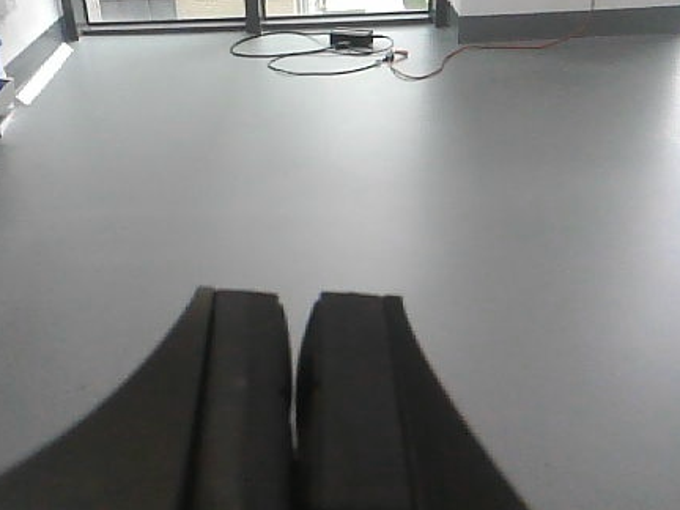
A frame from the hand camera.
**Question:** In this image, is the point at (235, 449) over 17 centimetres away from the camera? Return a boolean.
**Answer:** false

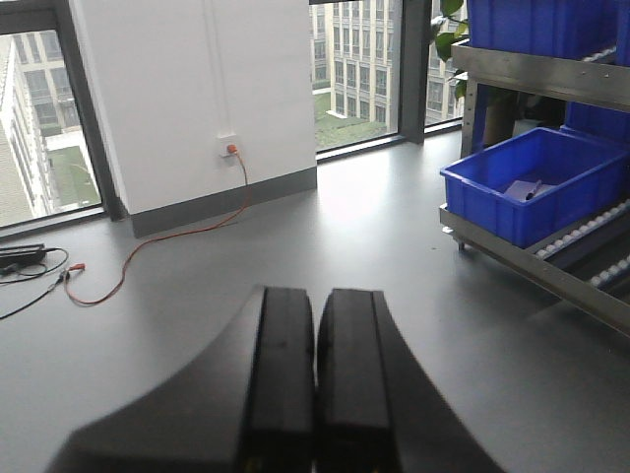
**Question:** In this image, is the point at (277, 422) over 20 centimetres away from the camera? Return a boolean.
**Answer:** false

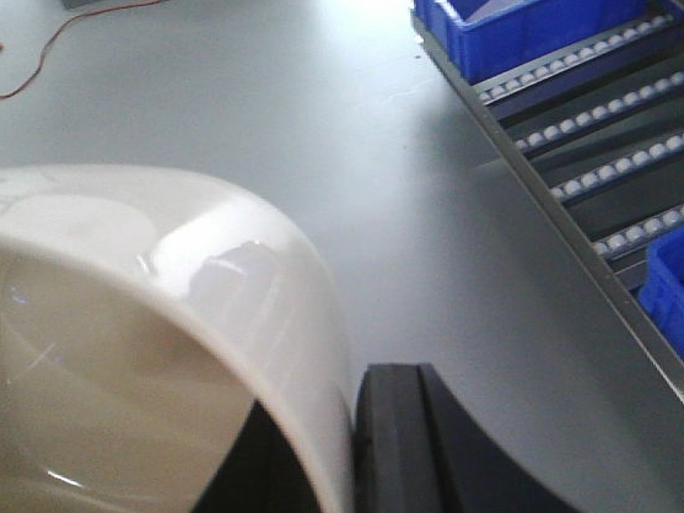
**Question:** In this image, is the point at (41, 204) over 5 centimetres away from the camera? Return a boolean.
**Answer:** true

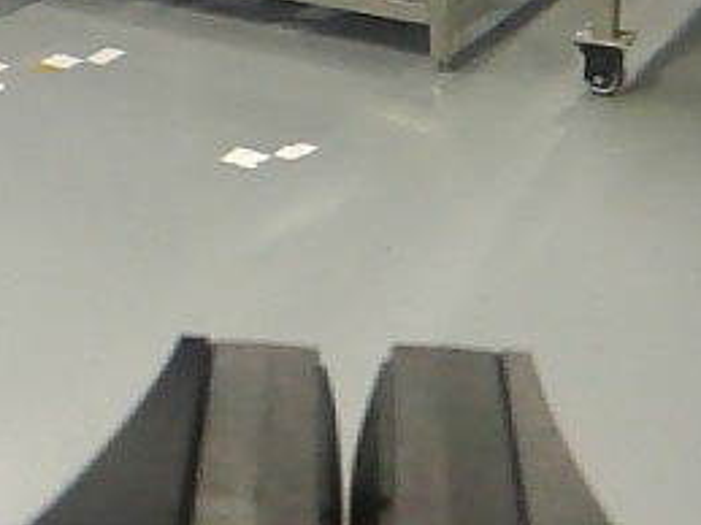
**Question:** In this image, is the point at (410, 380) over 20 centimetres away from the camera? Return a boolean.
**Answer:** false

